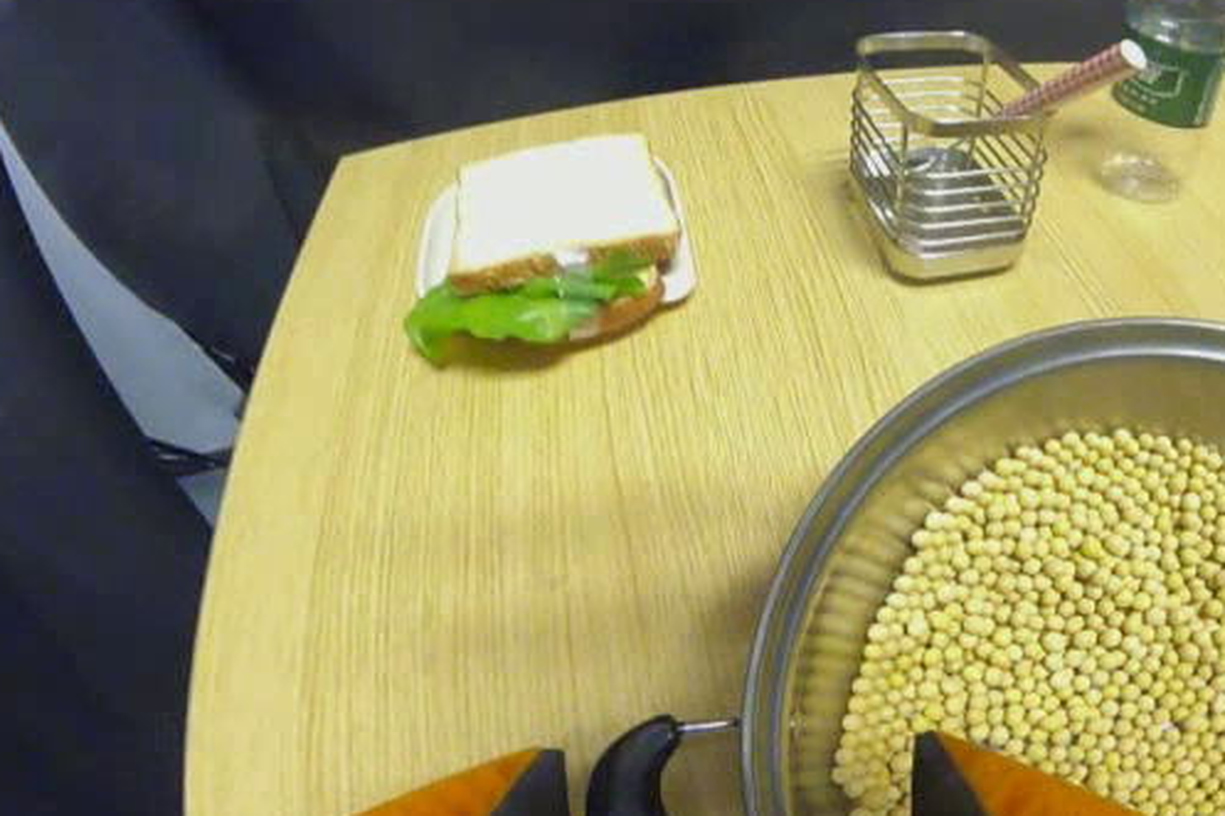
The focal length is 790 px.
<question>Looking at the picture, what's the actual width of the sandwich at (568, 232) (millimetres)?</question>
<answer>Just about 102 millimetres.</answer>
